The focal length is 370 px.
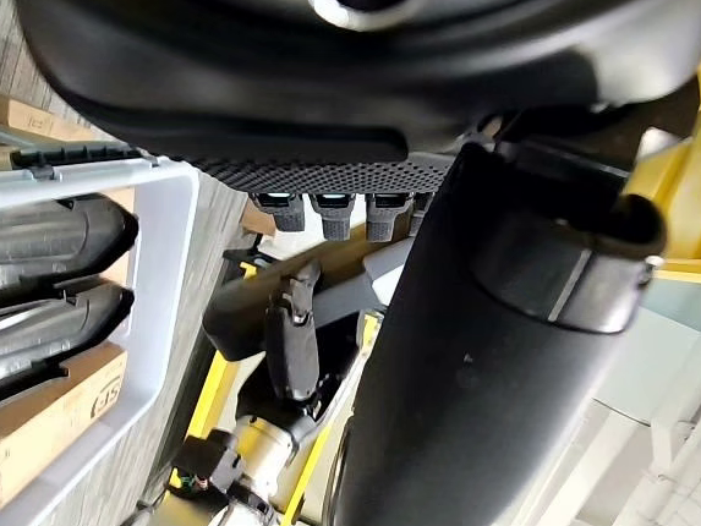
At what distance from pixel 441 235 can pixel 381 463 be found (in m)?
0.051

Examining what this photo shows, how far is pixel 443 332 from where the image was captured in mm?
63

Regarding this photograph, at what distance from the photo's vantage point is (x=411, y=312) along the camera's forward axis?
67mm

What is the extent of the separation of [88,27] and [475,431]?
0.080m

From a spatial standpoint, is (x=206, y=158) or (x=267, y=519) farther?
(x=267, y=519)

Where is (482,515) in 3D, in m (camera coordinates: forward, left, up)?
(0.075, -0.027, -0.052)

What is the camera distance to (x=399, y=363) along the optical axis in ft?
0.231

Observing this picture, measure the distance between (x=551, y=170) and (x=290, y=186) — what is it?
6.4 centimetres

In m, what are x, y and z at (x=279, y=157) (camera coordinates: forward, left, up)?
(0.062, 0.012, 0.017)

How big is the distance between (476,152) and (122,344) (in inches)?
26.65

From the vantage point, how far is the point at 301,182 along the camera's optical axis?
0.302 ft

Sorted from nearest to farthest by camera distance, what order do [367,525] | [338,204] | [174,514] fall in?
[367,525] < [338,204] < [174,514]

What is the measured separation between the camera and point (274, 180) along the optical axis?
0.093 m

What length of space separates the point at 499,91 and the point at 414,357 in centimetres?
4.5

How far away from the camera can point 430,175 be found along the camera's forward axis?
0.082 m

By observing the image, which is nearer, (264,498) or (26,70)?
(264,498)

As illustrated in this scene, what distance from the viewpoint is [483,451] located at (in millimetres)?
67

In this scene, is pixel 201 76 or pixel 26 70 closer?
pixel 201 76

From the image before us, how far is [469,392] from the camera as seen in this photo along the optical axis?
6.3cm

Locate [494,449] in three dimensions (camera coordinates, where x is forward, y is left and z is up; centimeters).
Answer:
(6.6, -2.6, -3.4)

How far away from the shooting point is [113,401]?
0.607m

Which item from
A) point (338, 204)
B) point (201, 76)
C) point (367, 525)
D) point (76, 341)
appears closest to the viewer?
point (201, 76)

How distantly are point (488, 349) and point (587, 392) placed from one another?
0.72 inches
